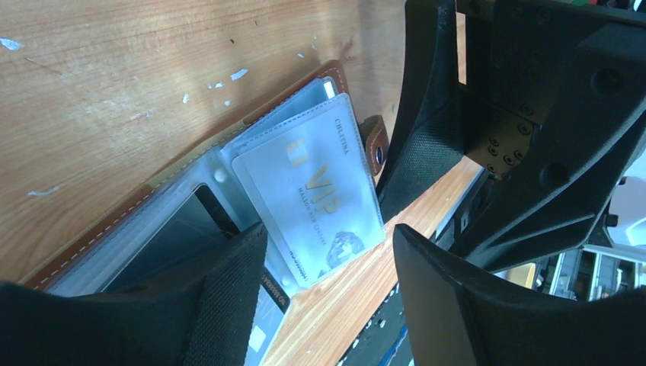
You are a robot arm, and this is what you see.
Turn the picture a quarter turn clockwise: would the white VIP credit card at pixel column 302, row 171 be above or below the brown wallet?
below

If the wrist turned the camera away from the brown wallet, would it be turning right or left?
right

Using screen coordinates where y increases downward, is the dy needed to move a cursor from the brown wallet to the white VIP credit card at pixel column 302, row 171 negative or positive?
negative

